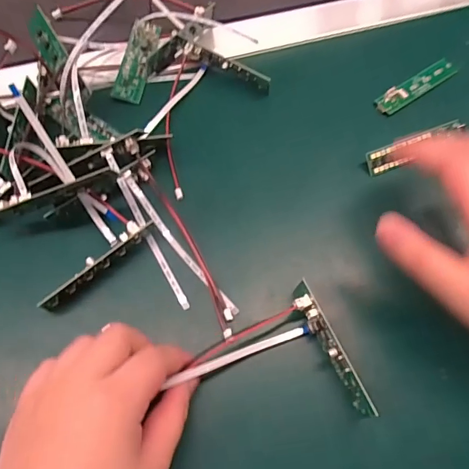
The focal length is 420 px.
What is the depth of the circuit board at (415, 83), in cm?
34.6
